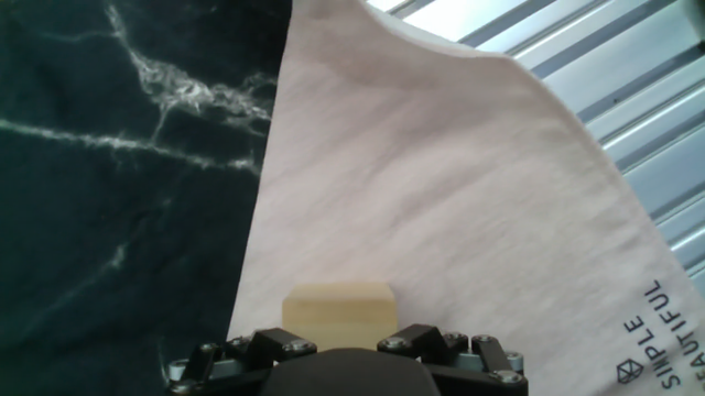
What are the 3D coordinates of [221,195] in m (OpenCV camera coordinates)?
(-0.086, 0.001, 0.319)

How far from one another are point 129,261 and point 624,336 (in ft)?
1.04

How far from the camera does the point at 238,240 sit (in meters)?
0.32

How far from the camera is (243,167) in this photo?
1.048 ft

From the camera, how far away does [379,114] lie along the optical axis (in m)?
0.32

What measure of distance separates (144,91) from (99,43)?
42mm

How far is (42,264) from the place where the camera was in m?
0.32

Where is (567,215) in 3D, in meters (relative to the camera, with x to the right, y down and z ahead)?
(0.135, 0.014, 0.319)

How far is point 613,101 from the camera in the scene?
326 millimetres

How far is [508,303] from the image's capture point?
0.32 m

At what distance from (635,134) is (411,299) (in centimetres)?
18.1

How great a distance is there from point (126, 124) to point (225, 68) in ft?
0.24

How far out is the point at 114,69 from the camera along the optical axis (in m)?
0.32

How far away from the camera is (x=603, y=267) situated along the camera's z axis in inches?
12.56

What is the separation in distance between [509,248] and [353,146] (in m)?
0.12

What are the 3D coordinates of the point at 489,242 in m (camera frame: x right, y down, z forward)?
(0.086, 0.032, 0.320)

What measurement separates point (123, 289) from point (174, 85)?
0.13 m

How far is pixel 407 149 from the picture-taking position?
0.32 meters
